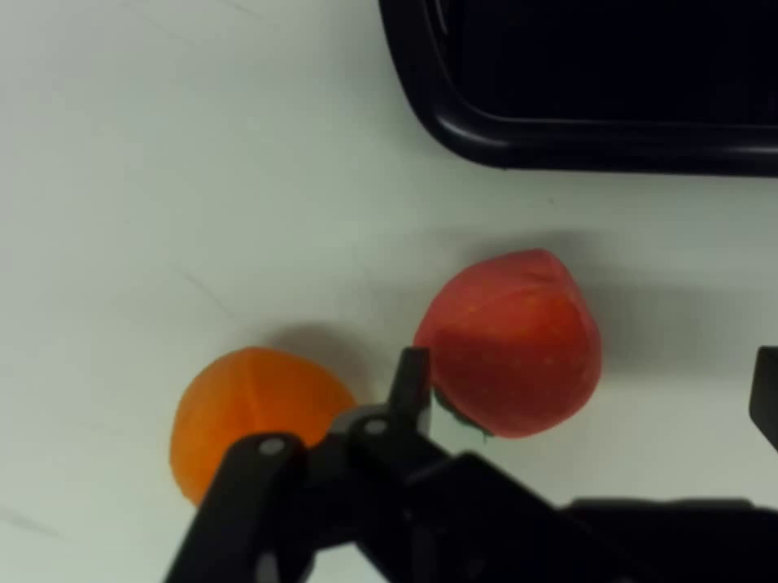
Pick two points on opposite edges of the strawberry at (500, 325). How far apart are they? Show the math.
Real size ≈ 5.1 cm
Opposite edges: (473, 265), (549, 429)
Apparent size = sqrt((549 - 473)^2 + (429 - 265)^2) = 181 px
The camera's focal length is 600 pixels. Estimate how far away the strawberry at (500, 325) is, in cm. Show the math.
Depth = focal length * real size / apparent size = 600 * 5.1 / 181 = 16.9 cm
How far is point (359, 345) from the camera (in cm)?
21.0
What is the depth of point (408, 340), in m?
0.209
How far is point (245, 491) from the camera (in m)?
0.097
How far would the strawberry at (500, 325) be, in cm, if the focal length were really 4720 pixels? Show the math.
Depth = focal length * real size / apparent size = 4720 * 5.1 / 181 = 133.0 cm
